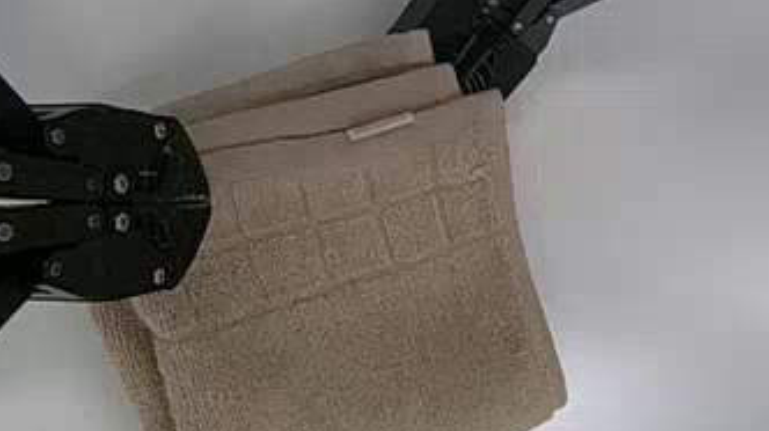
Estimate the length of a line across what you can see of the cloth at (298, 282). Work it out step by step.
Real span ≈ 19.4 cm
Edge pixels: (97, 326), (518, 234)
Span in the image = sqrt((518 - 97)^2 + (326 - 234)^2) = 431 px
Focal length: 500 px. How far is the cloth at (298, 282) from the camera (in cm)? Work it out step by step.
Depth = focal length * real span / span in the image = 500 * 19.4 / 431 = 22.5 cm
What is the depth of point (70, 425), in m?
0.220
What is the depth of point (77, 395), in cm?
22.0
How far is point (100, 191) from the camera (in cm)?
14.3
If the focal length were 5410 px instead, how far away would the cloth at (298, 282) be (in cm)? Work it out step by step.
Depth = focal length * real span / span in the image = 5410 * 19.4 / 431 = 243.5 cm
